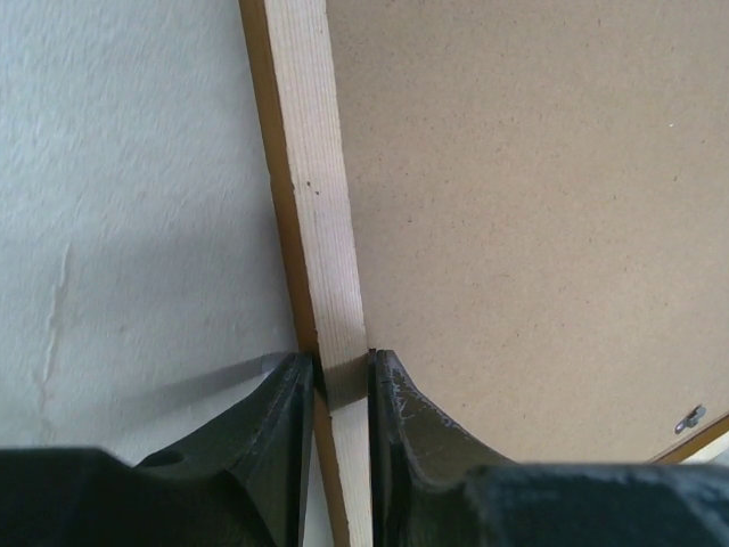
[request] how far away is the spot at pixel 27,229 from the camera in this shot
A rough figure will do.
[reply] 11 centimeters
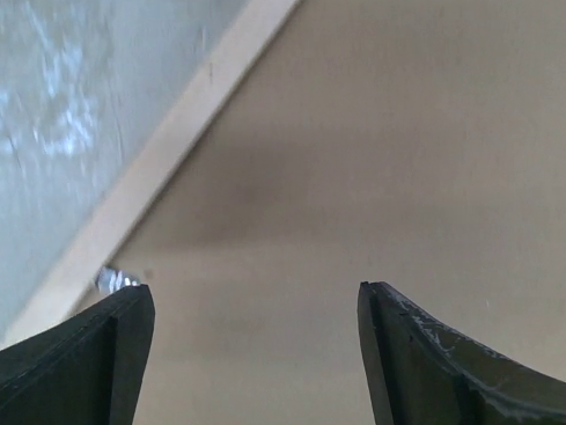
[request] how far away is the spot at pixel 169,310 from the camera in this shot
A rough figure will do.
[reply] 21 centimeters
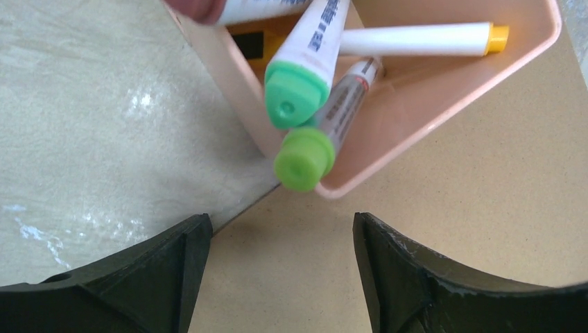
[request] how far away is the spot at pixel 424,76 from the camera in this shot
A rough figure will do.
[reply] 12 centimeters
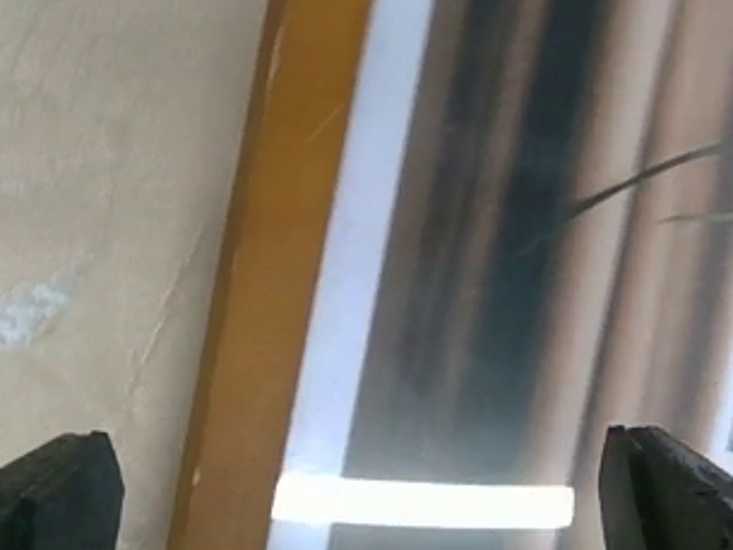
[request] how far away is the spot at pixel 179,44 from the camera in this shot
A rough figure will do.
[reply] 24 centimeters
